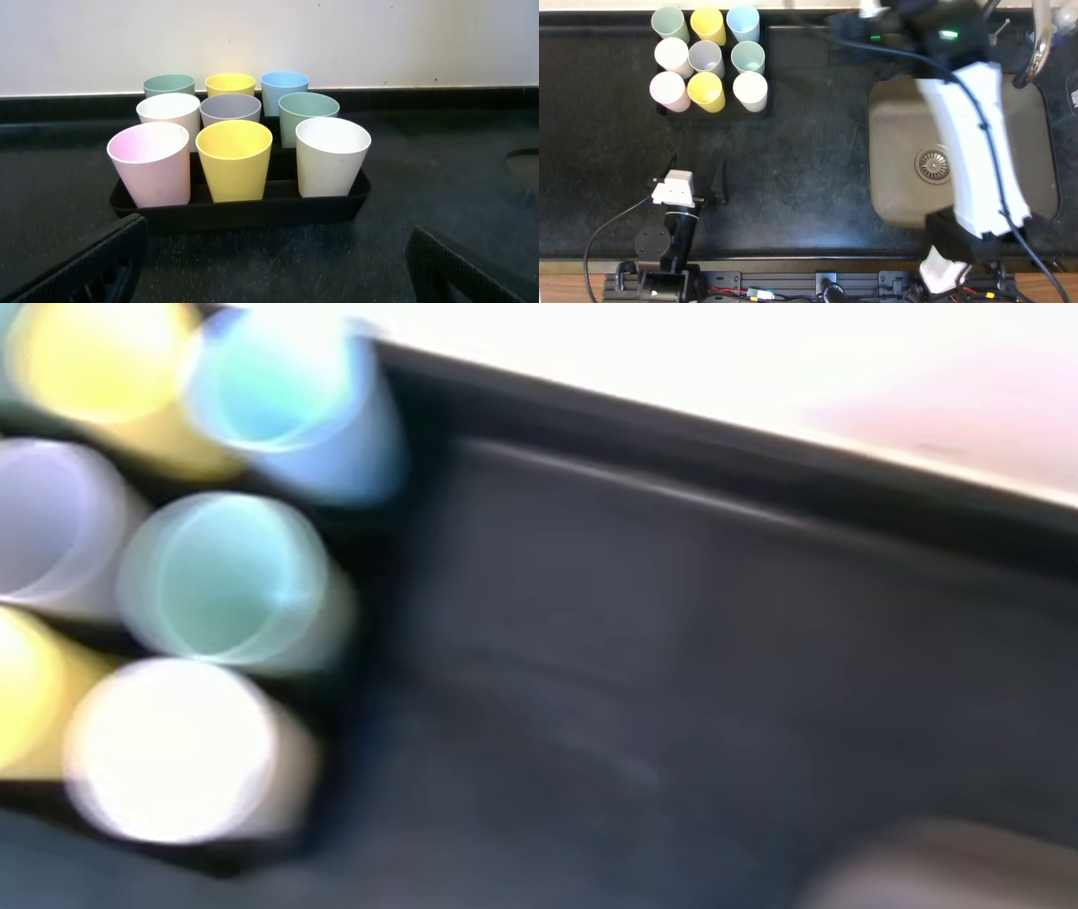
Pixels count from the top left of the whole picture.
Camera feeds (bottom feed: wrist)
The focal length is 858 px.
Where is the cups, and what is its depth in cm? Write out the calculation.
Location: (72, 547)
Edge pixels: (20, 601), (60, 444)
Size in pixels = √((60 - 20)² + (601 - 444)²) = 162 px
Physical size ≈ 7.1 cm
Depth = focal length · physical size / size in pixels = 858 · 7.1 / 162 = 37.6 cm
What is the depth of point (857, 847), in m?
0.413
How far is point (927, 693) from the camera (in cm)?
42.4
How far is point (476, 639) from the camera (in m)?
0.437
